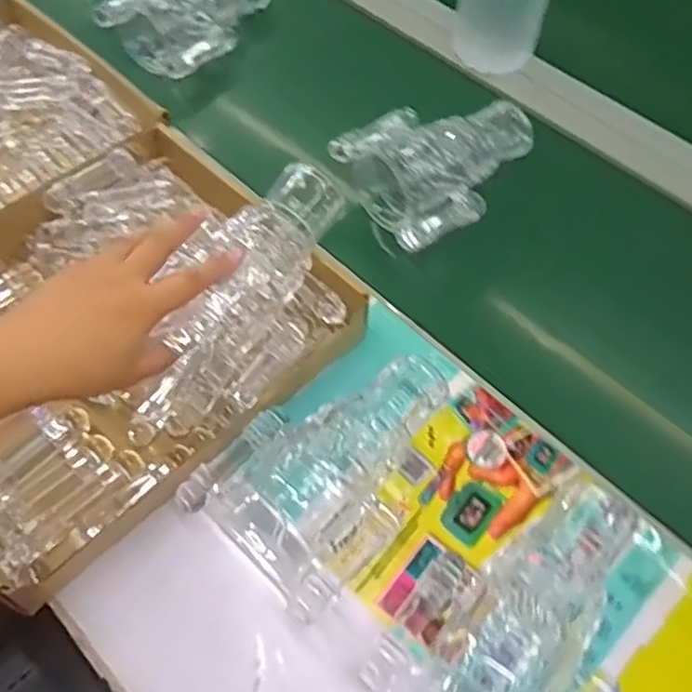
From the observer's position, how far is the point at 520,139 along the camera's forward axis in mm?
665

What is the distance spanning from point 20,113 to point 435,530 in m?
0.564

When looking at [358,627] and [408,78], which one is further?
[408,78]

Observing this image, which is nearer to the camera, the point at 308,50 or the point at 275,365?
the point at 275,365

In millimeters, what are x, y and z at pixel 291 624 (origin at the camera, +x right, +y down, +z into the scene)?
(-35, 179, 433)

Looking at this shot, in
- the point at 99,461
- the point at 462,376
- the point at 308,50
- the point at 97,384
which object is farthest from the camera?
the point at 308,50

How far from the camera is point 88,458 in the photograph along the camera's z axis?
1.571ft

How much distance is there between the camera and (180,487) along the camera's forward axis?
0.447 metres

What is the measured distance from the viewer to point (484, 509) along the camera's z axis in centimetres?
48.3

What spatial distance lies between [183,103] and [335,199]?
32.1cm

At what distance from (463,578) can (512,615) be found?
0.035 m

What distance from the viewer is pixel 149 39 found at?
741mm

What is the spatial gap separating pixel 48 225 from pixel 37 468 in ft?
0.678

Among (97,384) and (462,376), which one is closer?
(97,384)

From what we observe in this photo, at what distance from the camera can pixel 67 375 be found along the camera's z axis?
0.414 metres

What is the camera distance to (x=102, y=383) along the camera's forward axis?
430 mm

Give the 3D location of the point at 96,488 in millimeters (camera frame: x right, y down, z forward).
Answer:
(-173, 99, 467)

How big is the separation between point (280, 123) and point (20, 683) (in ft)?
2.246

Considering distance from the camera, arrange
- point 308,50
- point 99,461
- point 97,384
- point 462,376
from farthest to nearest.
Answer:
1. point 308,50
2. point 462,376
3. point 99,461
4. point 97,384

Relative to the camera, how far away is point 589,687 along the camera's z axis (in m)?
0.386

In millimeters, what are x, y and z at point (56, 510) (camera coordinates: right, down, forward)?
(-196, 111, 456)

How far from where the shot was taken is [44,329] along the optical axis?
0.401m

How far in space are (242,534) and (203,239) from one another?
8.08 inches
